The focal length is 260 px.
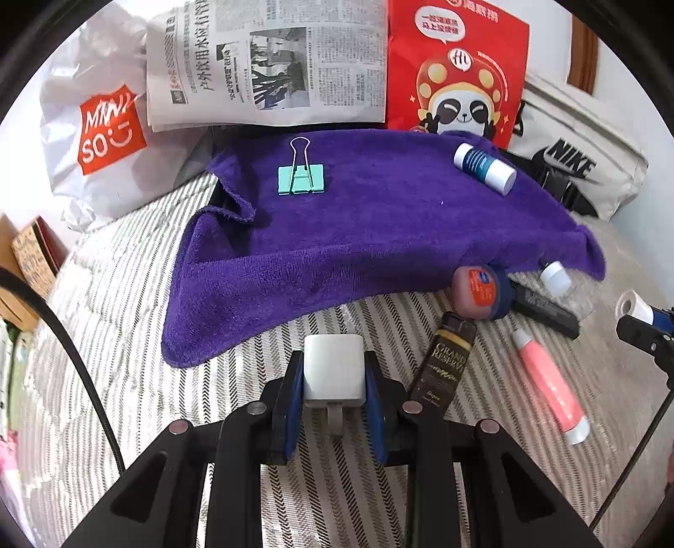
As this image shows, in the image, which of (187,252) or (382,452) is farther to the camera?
(187,252)

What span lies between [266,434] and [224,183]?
18.7 cm

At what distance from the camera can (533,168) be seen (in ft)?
0.918

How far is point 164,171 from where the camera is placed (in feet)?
0.734

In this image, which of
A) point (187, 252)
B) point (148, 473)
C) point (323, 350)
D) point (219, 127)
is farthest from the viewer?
point (219, 127)

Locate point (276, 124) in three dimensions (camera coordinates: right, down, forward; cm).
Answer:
(-5.9, -17.4, 22.3)

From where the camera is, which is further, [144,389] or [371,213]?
[371,213]

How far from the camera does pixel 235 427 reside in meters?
0.064

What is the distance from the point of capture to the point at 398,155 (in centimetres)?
27.0

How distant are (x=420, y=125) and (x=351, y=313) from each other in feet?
0.914

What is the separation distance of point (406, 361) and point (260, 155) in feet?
0.804

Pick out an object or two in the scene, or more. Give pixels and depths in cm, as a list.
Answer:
- white charger [334, 367]: 9.9 cm
- striped bedspread [127, 338]: 13.6 cm
- blue-and-white bottle [485, 169]: 23.3 cm
- small orange-labelled jar [478, 290]: 13.4 cm
- dark tube [445, 362]: 11.8 cm
- green binder clip [300, 180]: 21.6 cm

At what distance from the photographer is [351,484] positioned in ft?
0.299

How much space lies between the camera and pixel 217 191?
0.578ft

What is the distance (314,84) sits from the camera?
213 millimetres

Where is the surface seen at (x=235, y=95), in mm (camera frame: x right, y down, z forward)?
(-97, -194, 188)

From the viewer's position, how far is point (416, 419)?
6.8 centimetres

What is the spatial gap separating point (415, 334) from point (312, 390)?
72mm
